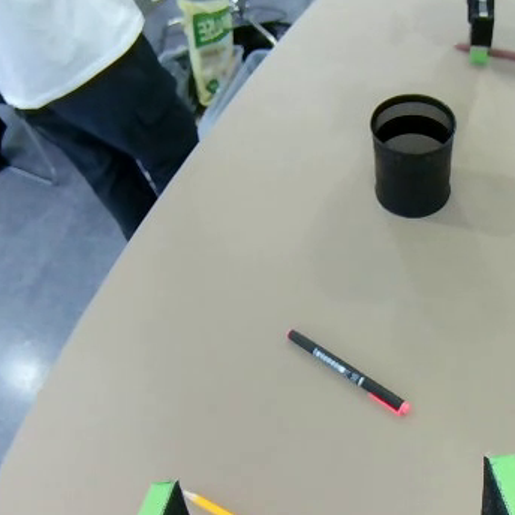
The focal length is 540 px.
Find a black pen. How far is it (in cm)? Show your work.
Location: (379, 394)
Edge pixels: (288, 332), (406, 411)
Size in pixels = sqrt((406 - 288)^2 + (411 - 332)^2) = 142 px
Physical size: about 13.4 cm
Distance from the camera = focal length * physical size / size in pixels = 540 * 13.4 / 142 = 51.0 cm
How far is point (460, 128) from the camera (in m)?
0.608
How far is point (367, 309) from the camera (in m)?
0.524
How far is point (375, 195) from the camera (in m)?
0.580
